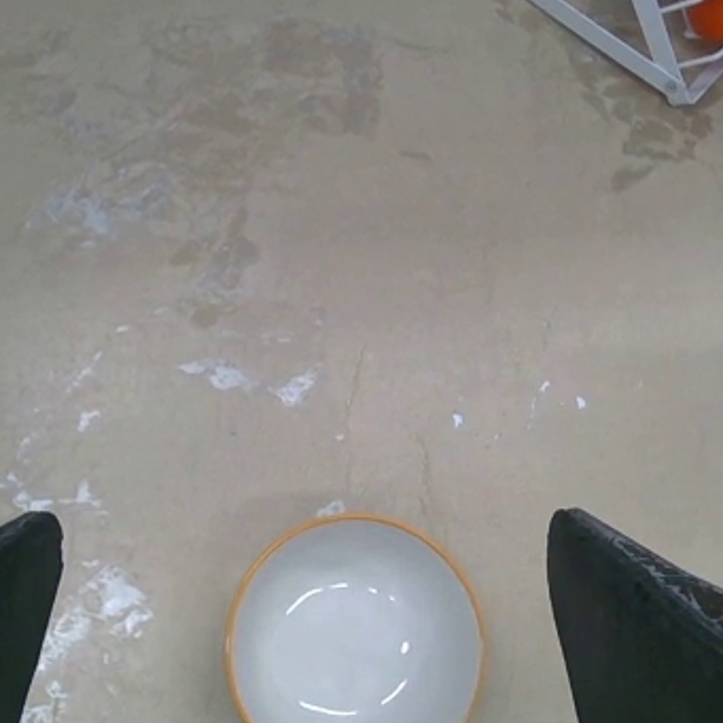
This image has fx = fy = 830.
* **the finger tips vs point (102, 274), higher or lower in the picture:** lower
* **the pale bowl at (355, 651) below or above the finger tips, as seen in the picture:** below
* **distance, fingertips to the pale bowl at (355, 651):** 0.257 metres
